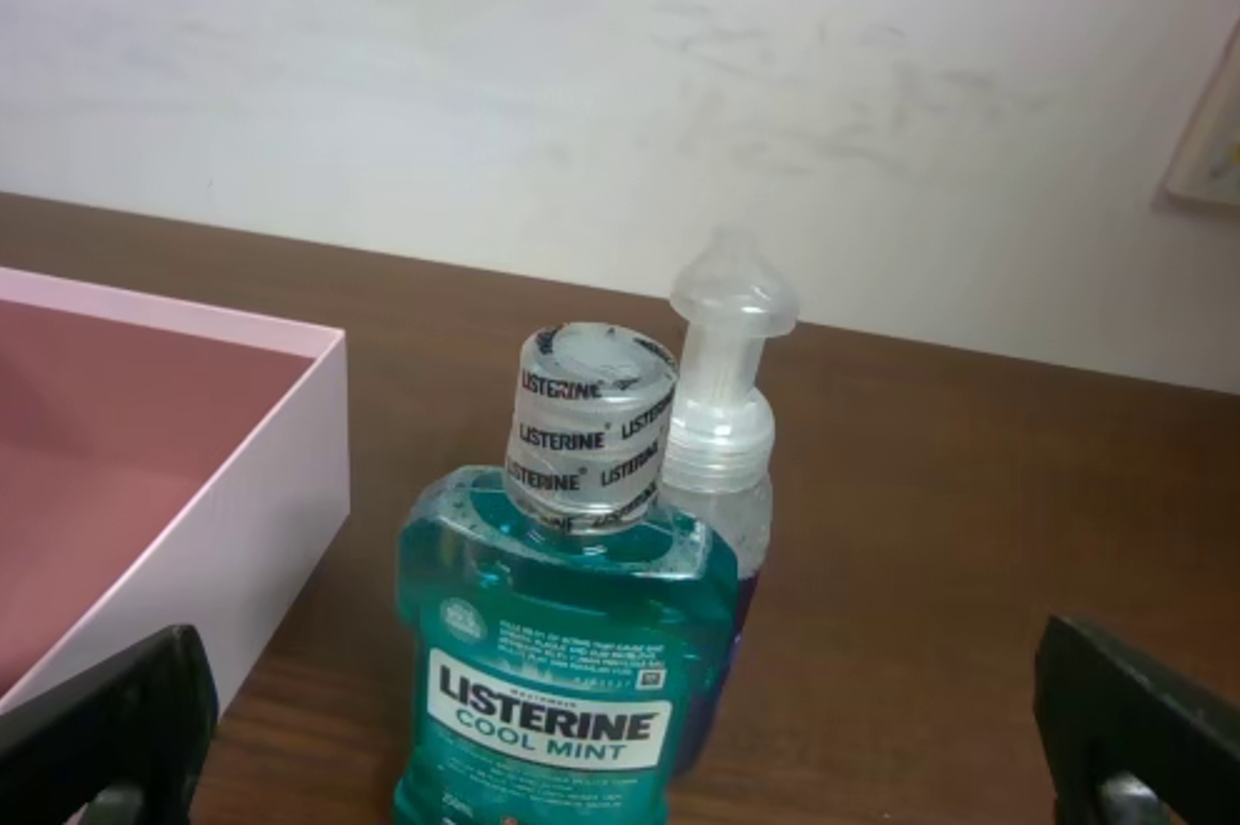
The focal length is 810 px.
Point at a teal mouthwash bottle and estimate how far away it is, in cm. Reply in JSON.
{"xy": [568, 583], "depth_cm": 16.1}
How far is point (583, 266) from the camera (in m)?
0.624
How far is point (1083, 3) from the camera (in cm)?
50.4
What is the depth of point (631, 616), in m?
0.164
